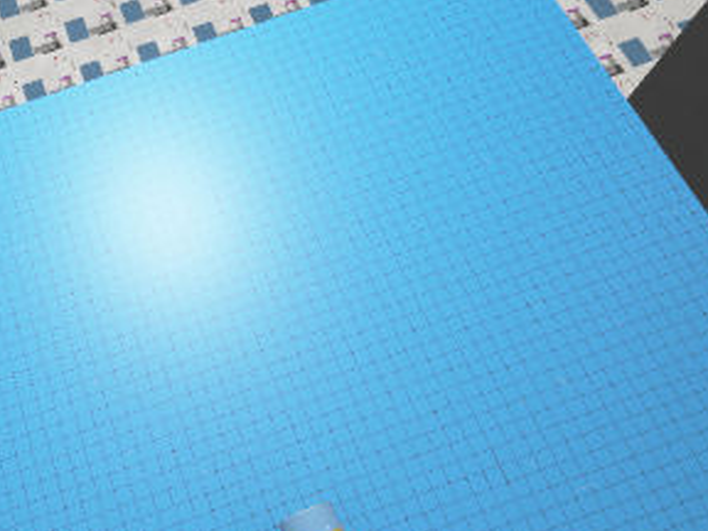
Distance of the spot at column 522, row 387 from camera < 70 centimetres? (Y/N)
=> Y
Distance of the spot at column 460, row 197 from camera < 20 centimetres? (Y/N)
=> N
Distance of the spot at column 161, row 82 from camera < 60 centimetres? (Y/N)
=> Y
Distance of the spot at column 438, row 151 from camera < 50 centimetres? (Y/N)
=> Y
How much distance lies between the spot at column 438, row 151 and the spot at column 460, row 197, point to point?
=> 32 millimetres
